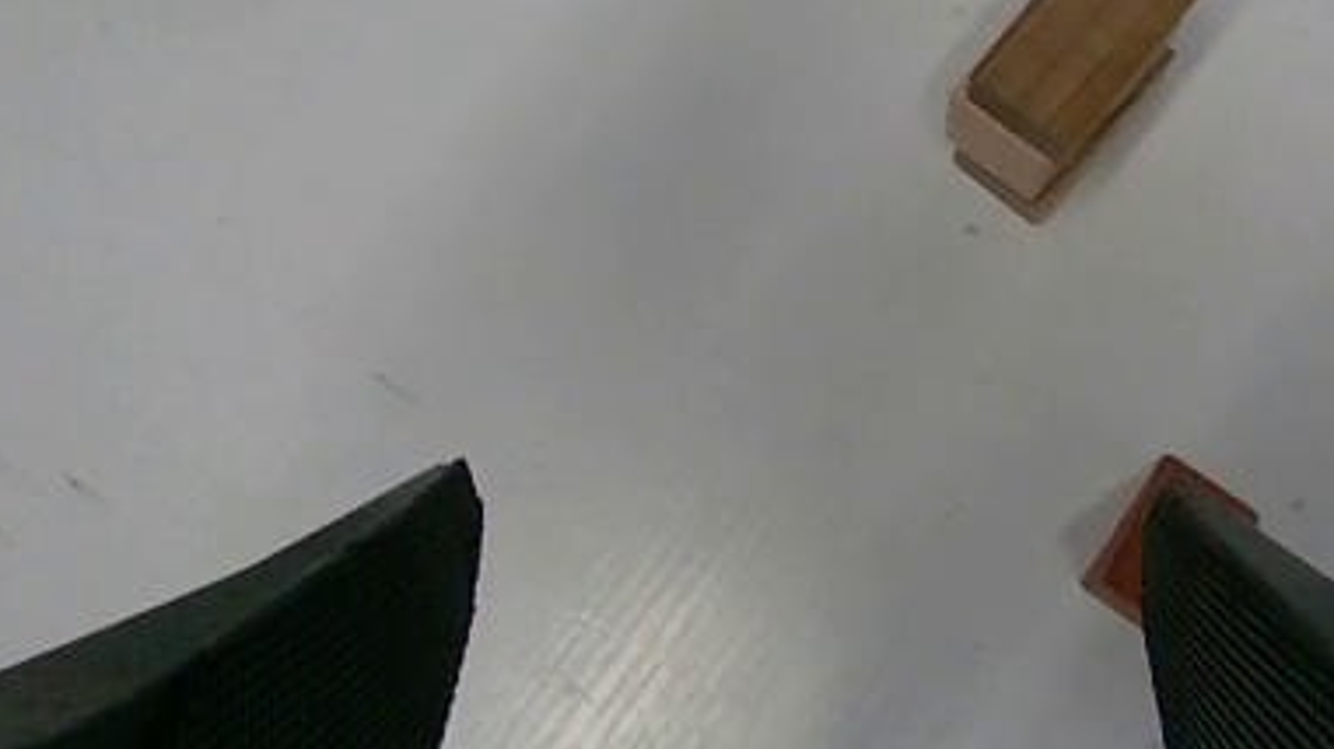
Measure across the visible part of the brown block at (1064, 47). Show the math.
Real span ~ 3.2 cm
Edges: (1024, 15), (1131, 100)
Span in the image = sqrt((1131 - 1024)**2 + (100 - 15)**2) = 137 px
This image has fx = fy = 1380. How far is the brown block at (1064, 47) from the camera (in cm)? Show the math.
Depth = focal length * real span / span in the image = 1380 * 3.2 / 137 = 32.2 cm
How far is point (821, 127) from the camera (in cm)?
38.2
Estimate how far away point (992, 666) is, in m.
0.350
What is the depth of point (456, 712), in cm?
35.1
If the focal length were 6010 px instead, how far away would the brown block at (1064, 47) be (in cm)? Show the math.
Depth = focal length * real span / span in the image = 6010 * 3.2 / 137 = 140.4 cm
